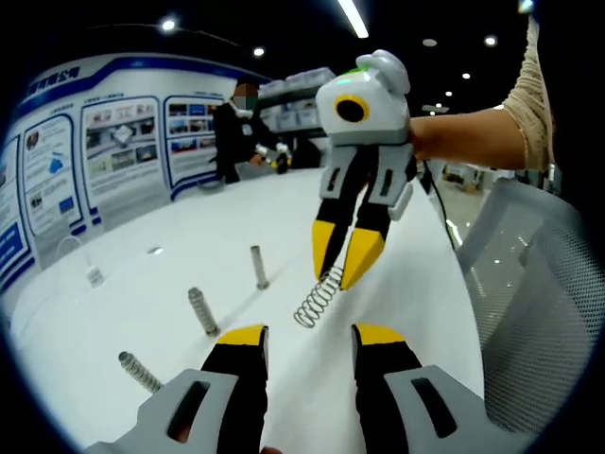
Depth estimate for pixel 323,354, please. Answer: 15.4 cm
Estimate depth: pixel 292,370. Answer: 14.1 cm
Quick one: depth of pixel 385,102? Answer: 11.9 cm
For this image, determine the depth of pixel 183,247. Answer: 38.2 cm
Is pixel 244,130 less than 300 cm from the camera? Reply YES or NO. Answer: YES
